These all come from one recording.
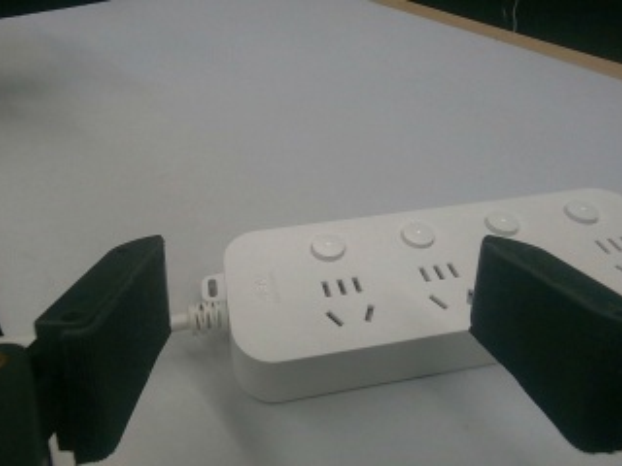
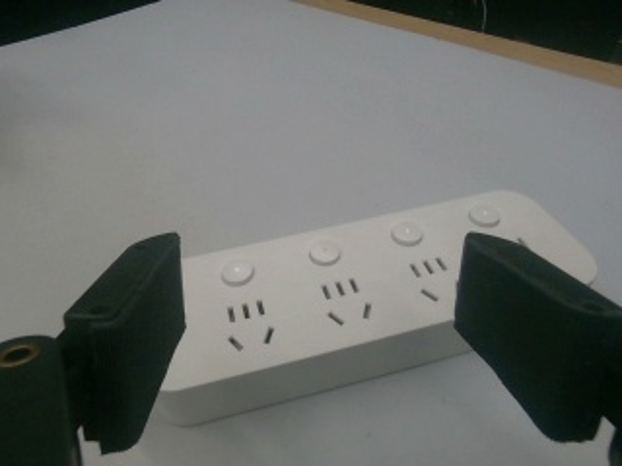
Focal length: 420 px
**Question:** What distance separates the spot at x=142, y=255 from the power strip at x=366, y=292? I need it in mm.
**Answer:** Close to 119 mm.

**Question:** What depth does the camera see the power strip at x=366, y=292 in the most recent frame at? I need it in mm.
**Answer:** Roughly 186 mm.

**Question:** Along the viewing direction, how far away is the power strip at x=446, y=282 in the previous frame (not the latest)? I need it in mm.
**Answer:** About 177 mm.

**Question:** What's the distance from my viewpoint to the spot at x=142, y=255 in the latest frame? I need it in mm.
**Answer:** I'd estimate 84 mm.

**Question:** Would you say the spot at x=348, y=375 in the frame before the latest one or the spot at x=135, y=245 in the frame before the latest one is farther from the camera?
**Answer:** The spot at x=348, y=375 in the frame before the latest one.

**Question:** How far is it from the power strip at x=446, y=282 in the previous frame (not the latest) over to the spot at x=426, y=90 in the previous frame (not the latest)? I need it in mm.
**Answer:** Estimated: 253 mm.

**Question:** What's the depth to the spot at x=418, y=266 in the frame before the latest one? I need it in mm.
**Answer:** Maybe 182 mm.

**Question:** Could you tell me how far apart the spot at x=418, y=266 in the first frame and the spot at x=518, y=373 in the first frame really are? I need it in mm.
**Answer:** Straight line: 96 mm.

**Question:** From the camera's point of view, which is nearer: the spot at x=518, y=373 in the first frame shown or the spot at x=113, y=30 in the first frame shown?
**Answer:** The spot at x=518, y=373 in the first frame shown is closer.

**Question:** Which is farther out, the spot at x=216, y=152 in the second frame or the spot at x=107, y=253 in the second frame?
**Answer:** The spot at x=216, y=152 in the second frame is the more distant one.

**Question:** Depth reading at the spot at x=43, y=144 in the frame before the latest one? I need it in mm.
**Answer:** It's about 285 mm away.

